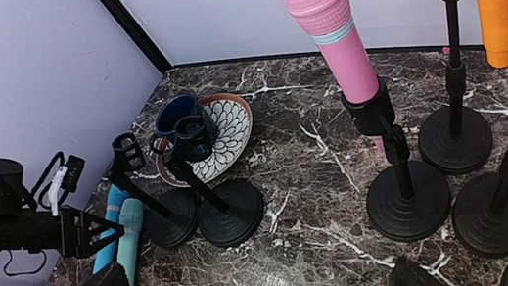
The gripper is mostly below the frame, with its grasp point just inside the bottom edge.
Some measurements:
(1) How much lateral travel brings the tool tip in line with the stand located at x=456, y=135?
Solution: right 10.4 in
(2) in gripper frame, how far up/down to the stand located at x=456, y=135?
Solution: down 4.3 in
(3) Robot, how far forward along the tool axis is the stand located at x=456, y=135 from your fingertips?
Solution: 11.2 in
